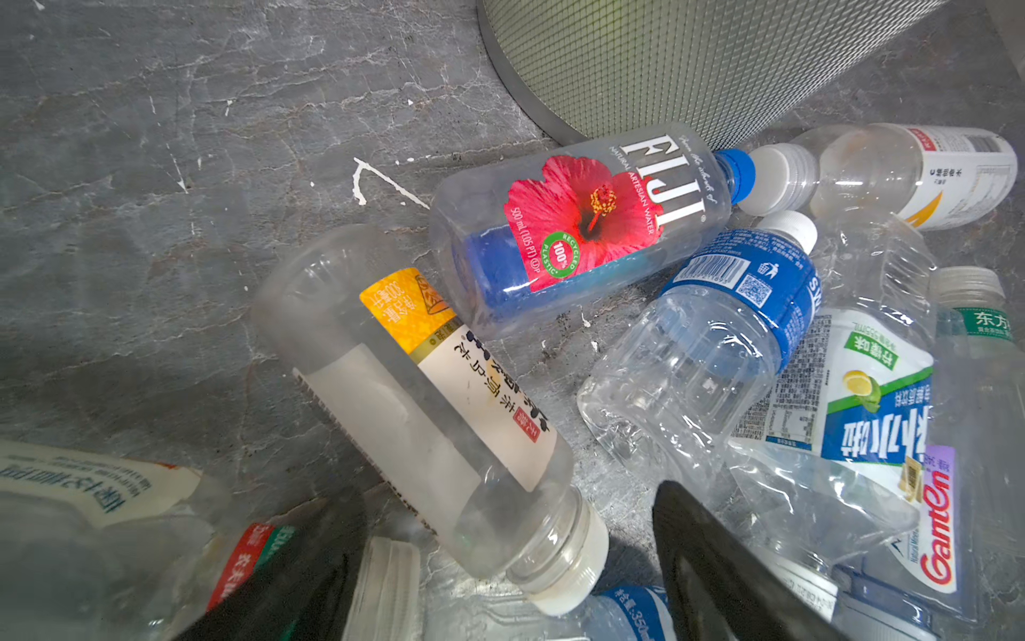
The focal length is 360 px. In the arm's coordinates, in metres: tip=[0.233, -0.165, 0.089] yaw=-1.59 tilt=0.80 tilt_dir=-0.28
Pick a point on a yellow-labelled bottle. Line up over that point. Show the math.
Yellow-labelled bottle: at (438, 399)
Where the gripper would land: (492, 494)
Error right in the picture ~ -0.020 m
Error up in the picture ~ 0.029 m
Picture right, in the arm's axes = (cos(yaw), sin(yaw)) = (cos(-1.59), sin(-1.59)) = (-0.019, -1.000)
Picture up, in the arm's axes = (-sin(yaw), cos(yaw)) = (1.000, -0.019)
Move = error right * picture right + error up * picture up = -0.020 * (-0.019, -1.000) + 0.029 * (1.000, -0.019) = (0.029, 0.019) m
Goal = tip + move = (0.233, -0.165) + (0.029, 0.019) = (0.262, -0.146) m
Distance to move = sqrt(0.029**2 + 0.019**2) = 0.035 m
Already lined up (within 0.02 m)? 0.035 >= 0.02, so no
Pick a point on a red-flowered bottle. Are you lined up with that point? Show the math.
Red-flowered bottle: at (582, 223)
Where the gripper would land: (492, 494)
Error right in the picture ~ 0.030 m
Error up in the picture ~ 0.091 m
Picture right, in the arm's axes = (cos(yaw), sin(yaw)) = (cos(-1.59), sin(-1.59)) = (-0.019, -1.000)
Picture up, in the arm's axes = (-sin(yaw), cos(yaw)) = (1.000, -0.019)
Move = error right * picture right + error up * picture up = 0.030 * (-0.019, -1.000) + 0.091 * (1.000, -0.019) = (0.090, -0.032) m
Goal = tip + move = (0.233, -0.165) + (0.090, -0.032) = (0.323, -0.197) m
Distance to move = sqrt(0.090**2 + (-0.032)**2) = 0.096 m
Lined up (within 0.02 m)? 0.096 >= 0.02, so no
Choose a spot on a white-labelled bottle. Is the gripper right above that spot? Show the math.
White-labelled bottle: at (909, 172)
Where the gripper would land: (492, 494)
Error right in the picture ~ 0.250 m
Error up in the picture ~ 0.155 m
Picture right, in the arm's axes = (cos(yaw), sin(yaw)) = (cos(-1.59), sin(-1.59)) = (-0.019, -1.000)
Picture up, in the arm's axes = (-sin(yaw), cos(yaw)) = (1.000, -0.019)
Move = error right * picture right + error up * picture up = 0.250 * (-0.019, -1.000) + 0.155 * (1.000, -0.019) = (0.150, -0.253) m
Goal = tip + move = (0.233, -0.165) + (0.150, -0.253) = (0.383, -0.418) m
Distance to move = sqrt(0.150**2 + (-0.253)**2) = 0.294 m
Lined up (within 0.02 m)? 0.294 >= 0.02, so no
